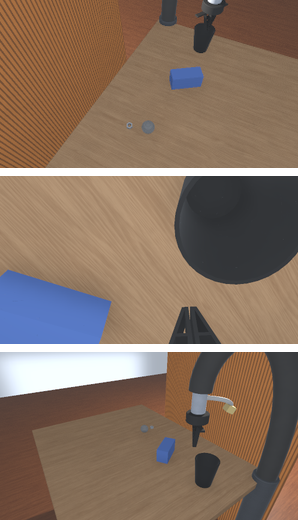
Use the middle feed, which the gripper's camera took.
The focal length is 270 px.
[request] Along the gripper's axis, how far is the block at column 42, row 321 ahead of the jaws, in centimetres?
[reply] Around 7 centimetres.
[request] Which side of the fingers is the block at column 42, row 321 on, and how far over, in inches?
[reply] Left: 5 inches.
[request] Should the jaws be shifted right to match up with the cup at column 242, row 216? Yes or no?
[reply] Yes.
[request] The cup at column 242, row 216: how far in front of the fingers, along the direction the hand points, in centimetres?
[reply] Around 11 centimetres.
